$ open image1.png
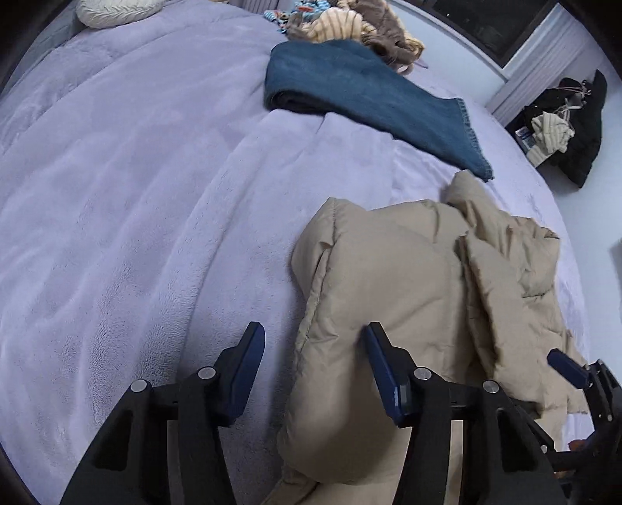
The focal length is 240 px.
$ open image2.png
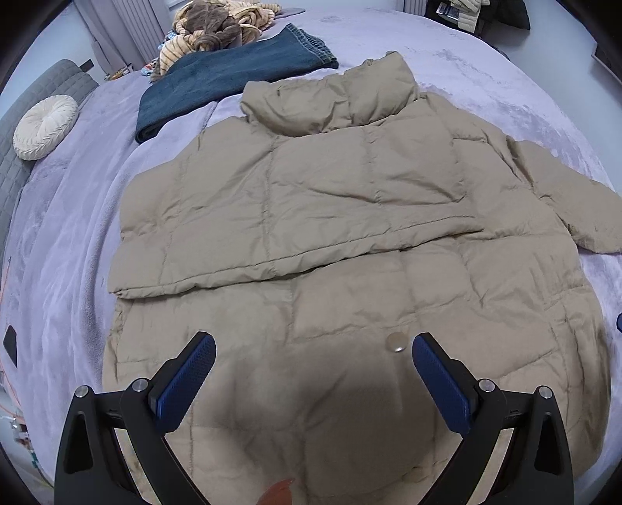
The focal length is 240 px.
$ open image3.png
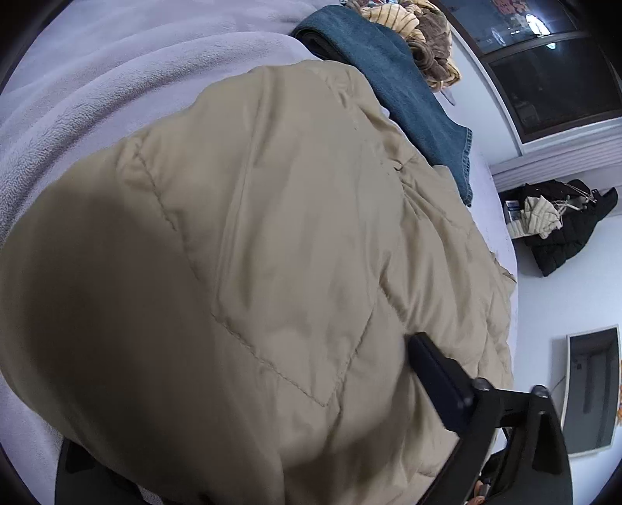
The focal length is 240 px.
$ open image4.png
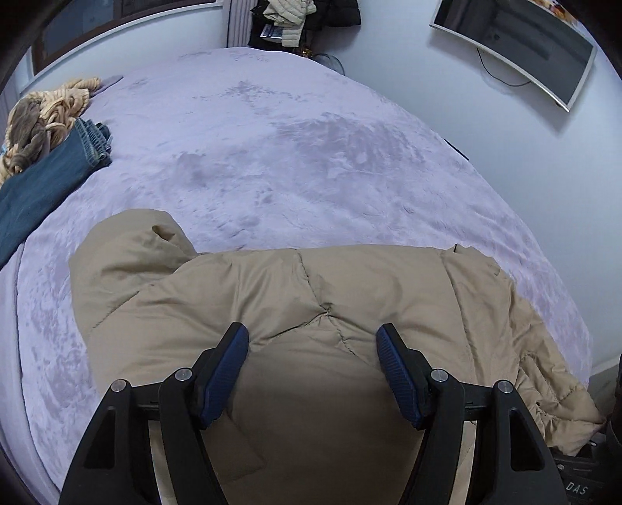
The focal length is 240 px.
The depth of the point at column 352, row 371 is 108 mm.
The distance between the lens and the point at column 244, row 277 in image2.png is 181 mm.
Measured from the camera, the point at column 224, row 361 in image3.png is 61 mm away.
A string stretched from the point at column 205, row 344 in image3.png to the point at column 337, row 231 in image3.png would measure 59 mm.
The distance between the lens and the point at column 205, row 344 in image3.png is 59 mm.
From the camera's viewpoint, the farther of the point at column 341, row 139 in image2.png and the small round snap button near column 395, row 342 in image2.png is the point at column 341, row 139 in image2.png.
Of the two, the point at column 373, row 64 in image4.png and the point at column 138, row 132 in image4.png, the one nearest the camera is the point at column 138, row 132 in image4.png.
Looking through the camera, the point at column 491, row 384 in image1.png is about 61 mm away.
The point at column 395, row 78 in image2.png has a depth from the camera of 215 mm.
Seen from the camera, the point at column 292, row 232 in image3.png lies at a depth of 77 mm.
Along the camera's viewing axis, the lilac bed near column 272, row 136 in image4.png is 397 mm out.
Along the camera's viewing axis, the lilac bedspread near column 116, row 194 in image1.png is 133 mm out.
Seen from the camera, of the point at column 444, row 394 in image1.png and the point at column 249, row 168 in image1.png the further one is the point at column 249, row 168 in image1.png.
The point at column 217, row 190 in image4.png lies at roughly 309 mm from the camera.
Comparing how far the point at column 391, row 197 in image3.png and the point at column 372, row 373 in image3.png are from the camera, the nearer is the point at column 372, row 373 in image3.png.
